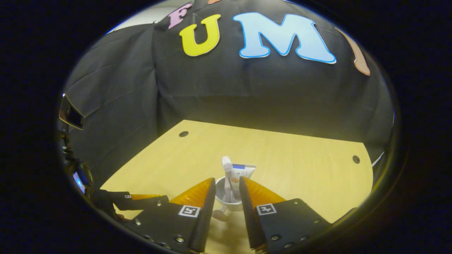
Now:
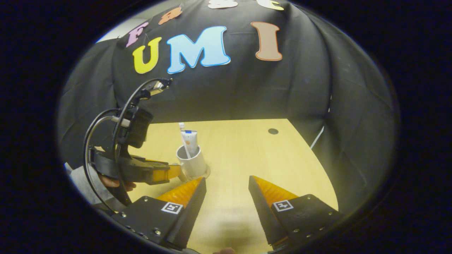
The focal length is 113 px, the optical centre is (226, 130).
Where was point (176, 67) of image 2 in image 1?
[255, 50]
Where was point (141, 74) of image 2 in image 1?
[193, 56]
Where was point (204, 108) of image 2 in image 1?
[290, 116]
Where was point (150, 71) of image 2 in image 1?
[208, 52]
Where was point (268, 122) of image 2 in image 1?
[351, 147]
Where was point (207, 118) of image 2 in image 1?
[288, 129]
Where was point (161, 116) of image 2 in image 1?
[220, 116]
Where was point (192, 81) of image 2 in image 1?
[280, 75]
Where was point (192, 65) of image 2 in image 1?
[283, 52]
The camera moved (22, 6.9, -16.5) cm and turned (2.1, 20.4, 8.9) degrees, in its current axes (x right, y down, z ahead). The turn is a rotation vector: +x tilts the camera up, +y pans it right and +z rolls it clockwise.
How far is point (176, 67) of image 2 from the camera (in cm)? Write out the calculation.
Same point in image 1: (255, 50)
Lens distortion: too large to triangulate
Estimated depth: about 50.8 cm
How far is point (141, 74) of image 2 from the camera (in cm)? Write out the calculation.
Same point in image 1: (193, 56)
Lens distortion: too large to triangulate
Estimated depth: about 53.3 cm
